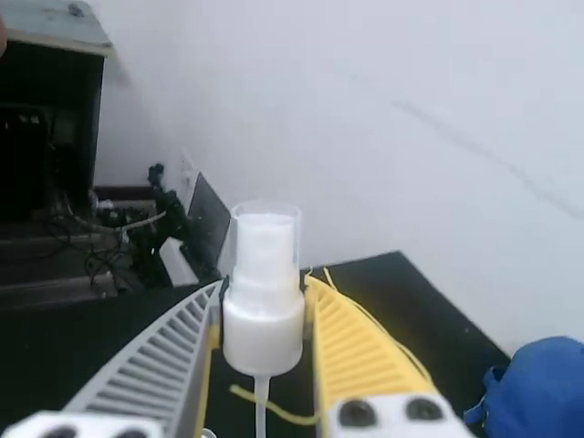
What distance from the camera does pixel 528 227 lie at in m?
0.585

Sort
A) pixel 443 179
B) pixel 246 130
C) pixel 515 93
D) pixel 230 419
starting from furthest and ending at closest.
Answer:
pixel 246 130
pixel 443 179
pixel 515 93
pixel 230 419

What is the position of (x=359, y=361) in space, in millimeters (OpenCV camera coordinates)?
(18, 33, 93)

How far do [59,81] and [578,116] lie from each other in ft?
4.829

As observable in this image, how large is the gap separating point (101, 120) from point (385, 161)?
1192 millimetres

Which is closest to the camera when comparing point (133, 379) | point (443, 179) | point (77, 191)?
point (133, 379)

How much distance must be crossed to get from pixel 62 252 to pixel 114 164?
0.389m

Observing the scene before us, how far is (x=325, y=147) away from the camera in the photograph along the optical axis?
0.918 meters

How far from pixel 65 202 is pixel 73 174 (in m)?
0.132

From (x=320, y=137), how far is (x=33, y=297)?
108.0 cm

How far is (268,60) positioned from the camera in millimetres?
1057

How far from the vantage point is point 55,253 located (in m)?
1.517

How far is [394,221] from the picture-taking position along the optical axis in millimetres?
777

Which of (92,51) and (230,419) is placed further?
(92,51)

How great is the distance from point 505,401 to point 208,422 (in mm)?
344

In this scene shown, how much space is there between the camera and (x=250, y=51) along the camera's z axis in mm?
1120

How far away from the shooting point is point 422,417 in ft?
0.245

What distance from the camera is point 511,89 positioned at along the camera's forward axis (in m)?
0.591

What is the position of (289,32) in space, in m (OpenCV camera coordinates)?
(0.019, -0.426, 0.981)

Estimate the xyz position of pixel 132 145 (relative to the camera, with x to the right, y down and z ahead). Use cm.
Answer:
(-58.6, -26.7, 164.0)

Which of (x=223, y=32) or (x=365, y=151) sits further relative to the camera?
(x=223, y=32)

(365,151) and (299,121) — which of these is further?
(299,121)

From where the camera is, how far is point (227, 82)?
4.041 ft
